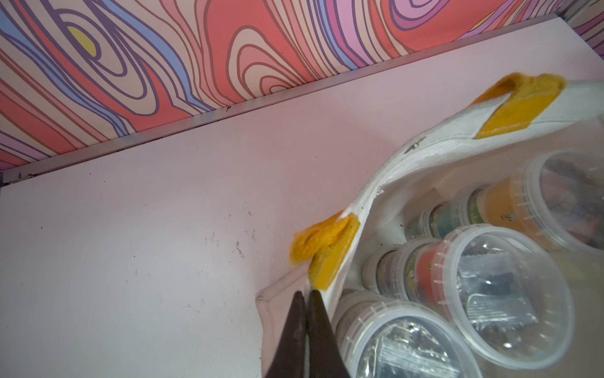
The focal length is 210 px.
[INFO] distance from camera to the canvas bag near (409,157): 12.2 centimeters
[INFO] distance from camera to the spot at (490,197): 17.5 centimeters
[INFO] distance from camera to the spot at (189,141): 35.5 centimeters
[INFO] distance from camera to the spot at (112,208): 31.5 centimeters
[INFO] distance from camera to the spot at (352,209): 10.3 centimeters
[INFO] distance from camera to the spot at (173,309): 27.5 centimeters
